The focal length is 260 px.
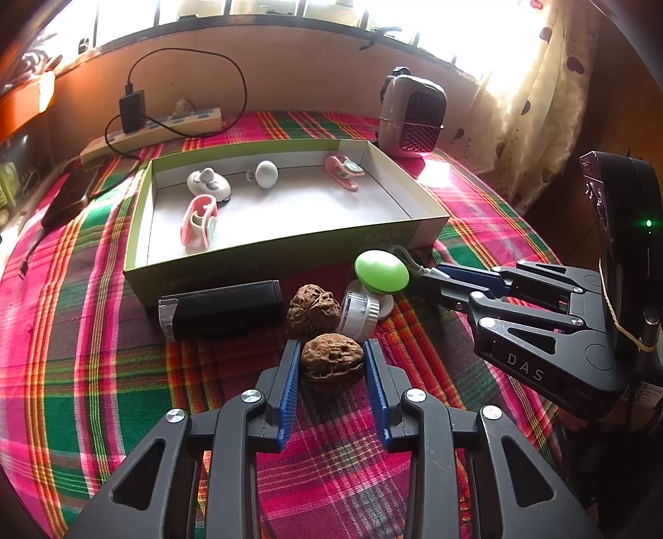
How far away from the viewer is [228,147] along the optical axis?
20.9 cm

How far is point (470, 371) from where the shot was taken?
14.7cm

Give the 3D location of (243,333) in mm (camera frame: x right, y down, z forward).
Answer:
(-50, 29, 137)

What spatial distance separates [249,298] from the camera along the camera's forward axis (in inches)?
4.81

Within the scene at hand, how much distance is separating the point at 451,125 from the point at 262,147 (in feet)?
2.14

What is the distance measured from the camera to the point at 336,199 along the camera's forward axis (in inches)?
9.30

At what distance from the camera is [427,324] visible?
16.6 centimetres

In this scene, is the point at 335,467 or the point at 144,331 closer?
the point at 335,467

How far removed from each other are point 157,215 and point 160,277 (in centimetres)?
10.0

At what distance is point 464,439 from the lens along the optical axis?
6.2 centimetres

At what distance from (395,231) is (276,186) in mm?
126

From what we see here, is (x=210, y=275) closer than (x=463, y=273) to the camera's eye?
Yes

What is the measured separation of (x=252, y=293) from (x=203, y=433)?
74 millimetres

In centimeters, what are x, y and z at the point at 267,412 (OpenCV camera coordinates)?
(-2.0, 4.2, 7.2)

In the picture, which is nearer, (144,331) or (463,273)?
(144,331)

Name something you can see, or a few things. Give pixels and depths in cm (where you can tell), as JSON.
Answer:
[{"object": "cardboard box", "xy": [286, 244], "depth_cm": 14.5}, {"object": "white ball", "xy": [266, 174], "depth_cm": 21.2}, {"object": "black rectangular case", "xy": [224, 309], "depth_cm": 11.6}, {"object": "plaid tablecloth", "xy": [83, 331]}, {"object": "white domed gadget", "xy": [209, 182], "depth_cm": 18.8}, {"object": "walnut", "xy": [332, 360], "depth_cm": 10.8}]

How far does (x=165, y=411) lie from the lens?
0.10 meters

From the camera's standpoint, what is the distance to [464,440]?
62mm
